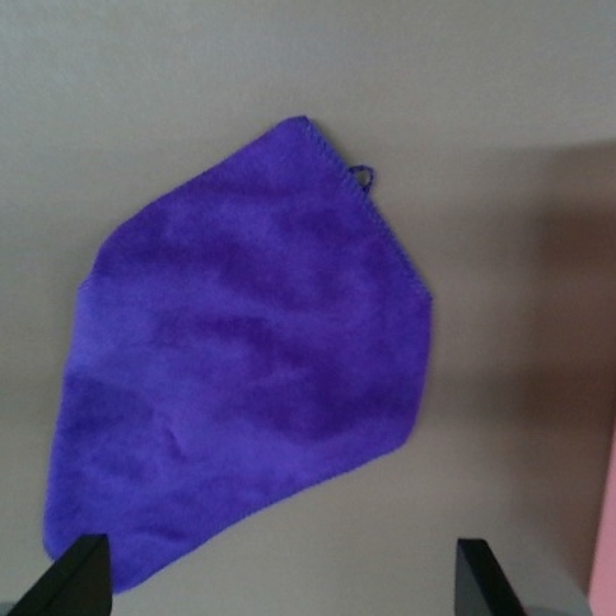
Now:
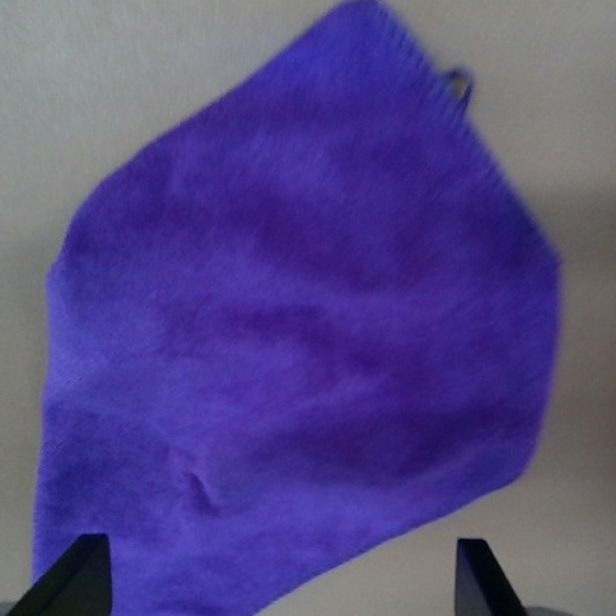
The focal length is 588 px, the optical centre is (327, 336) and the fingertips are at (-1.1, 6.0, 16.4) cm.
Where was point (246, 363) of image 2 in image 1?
[210, 354]
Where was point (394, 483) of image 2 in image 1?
[310, 444]
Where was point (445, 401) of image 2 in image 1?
[349, 389]
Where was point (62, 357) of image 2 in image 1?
[83, 342]
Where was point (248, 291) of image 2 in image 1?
[214, 305]
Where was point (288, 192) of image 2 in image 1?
[244, 241]
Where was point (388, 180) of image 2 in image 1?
[312, 237]
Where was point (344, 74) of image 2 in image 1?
[285, 166]
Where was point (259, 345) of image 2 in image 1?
[220, 342]
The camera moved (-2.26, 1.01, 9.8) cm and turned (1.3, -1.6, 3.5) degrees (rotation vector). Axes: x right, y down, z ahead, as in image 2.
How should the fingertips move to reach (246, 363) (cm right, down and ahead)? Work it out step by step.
Match in image 1: (210, 354)
Lens distortion: small
With the camera's turn undone = (210, 354) rotated by (-1.3, 1.6, -3.5) degrees = (229, 374)
Disparity in x = 229 − 246 = -17 px
Pixels from centre = 229 − 327 = -98 px
Depth = (focal length × move right − pixels from centre × move ahead) / disparity = (588 × (-2.26) − (-98) × 9.8) / (-17) = (-1328.88 − (-960.4)) / (-17) = -368.48 / (-17) = 21.7 cm
Right of the camera = (x − centre x) × depth / focal length = (246 − 327) × 21.7 / 588 = -3.0 cm
Down from the camera = (y − centre y) × depth / focal length = (363 − 336) × 21.7 / 588 = 1.0 cm
From the fingertips = (right, down, depth) − fingertips = (-3.0, 1.0, 21.7) − (-1.1, 6.0, 16.4) = (-1.9, -5.0, 5.3) cm
Between the fingers? no
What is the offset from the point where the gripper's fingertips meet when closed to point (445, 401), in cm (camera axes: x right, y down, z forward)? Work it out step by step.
Match in image 1: (349, 389)
Lens distortion: small
With the camera's turn undone = (349, 389) rotated by (-1.3, 1.6, -3.5) degrees = (369, 401)
Disparity in x = 369 − 445 = -76 px
Pixels from centre = 369 − 327 = 42 px
Depth = (focal length × move right − pixels from centre × move ahead) / disparity = (588 × (-2.26) − 42 × 9.8) / (-76) = (-1328.88 − 411.6) / (-76) = -1740.48 / (-76) = 22.9 cm
Right of the camera = (x − centre x) × depth / focal length = (445 − 327) × 22.9 / 588 = 4.6 cm
Down from the camera = (y − centre y) × depth / focal length = (401 − 336) × 22.9 / 588 = 2.5 cm
From the fingertips = (right, down, depth) − fingertips = (4.6, 2.5, 22.9) − (-1.1, 6.0, 16.4) = (5.7, -3.5, 6.5) cm
Between the fingers? no
